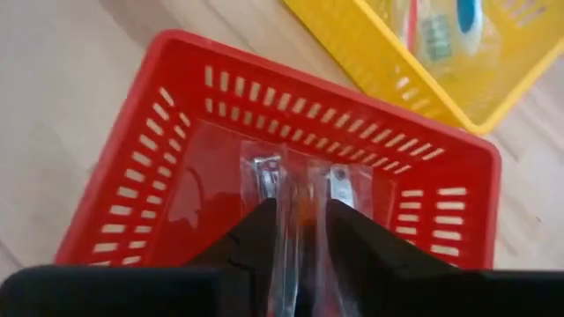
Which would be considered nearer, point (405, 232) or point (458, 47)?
point (405, 232)

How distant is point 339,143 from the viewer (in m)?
0.143

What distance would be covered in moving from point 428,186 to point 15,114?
0.213 m

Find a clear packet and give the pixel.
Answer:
(300, 190)

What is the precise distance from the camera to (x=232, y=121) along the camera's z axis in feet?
0.489

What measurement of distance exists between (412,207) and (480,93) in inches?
2.98

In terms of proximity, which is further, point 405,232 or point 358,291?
point 405,232

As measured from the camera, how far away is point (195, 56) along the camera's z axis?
11.0cm

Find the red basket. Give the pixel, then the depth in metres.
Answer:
(181, 132), 0.140 metres

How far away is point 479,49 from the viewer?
182mm

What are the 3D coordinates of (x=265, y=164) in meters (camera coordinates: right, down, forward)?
(-0.007, 0.002, 0.150)

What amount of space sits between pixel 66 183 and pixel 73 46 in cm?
7.7

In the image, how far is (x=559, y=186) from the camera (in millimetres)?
186

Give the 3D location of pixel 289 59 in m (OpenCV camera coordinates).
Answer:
(0.006, -0.063, 0.177)

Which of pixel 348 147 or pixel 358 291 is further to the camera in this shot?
pixel 348 147

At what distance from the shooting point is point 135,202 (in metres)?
0.114

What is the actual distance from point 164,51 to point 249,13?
0.095 m

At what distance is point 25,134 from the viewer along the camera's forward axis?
0.472 feet

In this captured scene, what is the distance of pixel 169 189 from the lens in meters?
0.143
